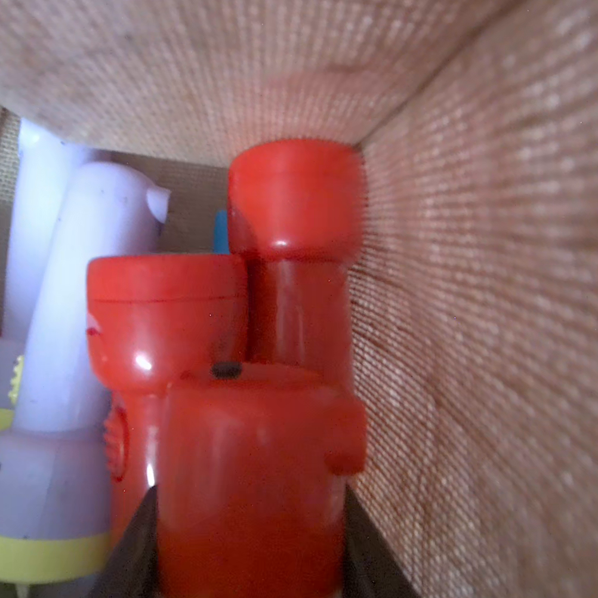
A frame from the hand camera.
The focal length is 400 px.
[INFO] the red flashlight at (252, 435) from gripper fingertips (centimetres): 4
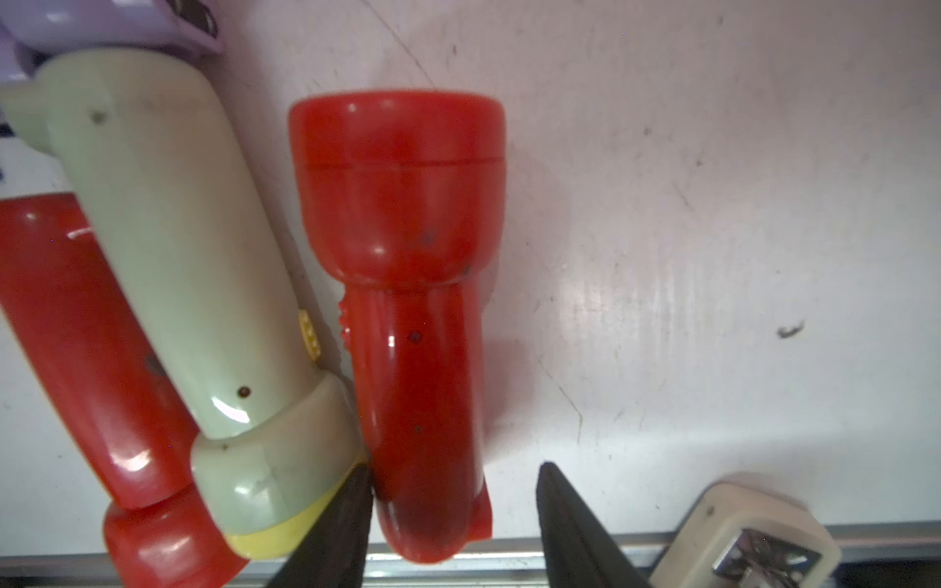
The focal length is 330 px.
[INFO] the red flashlight at (76, 331) from gripper fingertips (centimetres): 11
